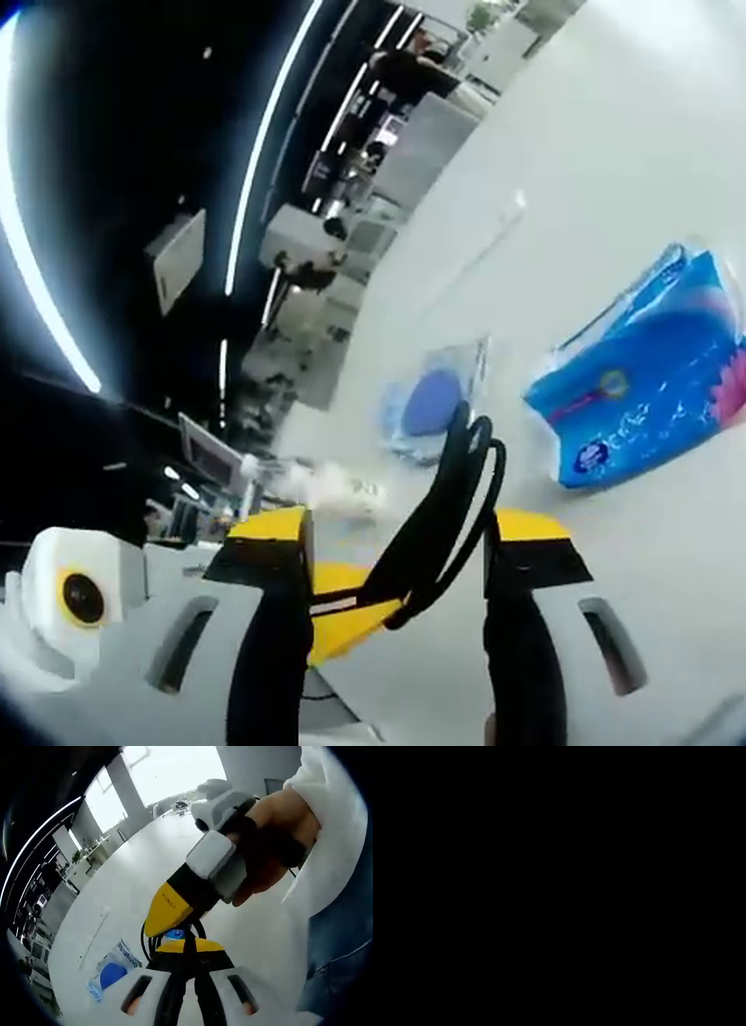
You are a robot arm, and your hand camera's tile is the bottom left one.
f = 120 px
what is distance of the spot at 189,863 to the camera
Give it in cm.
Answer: 7.7 cm
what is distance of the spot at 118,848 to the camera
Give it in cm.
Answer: 92.2 cm
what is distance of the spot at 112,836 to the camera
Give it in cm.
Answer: 273.9 cm
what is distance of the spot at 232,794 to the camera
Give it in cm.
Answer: 9.5 cm
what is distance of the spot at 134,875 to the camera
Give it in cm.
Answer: 46.9 cm
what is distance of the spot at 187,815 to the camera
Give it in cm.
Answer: 88.5 cm
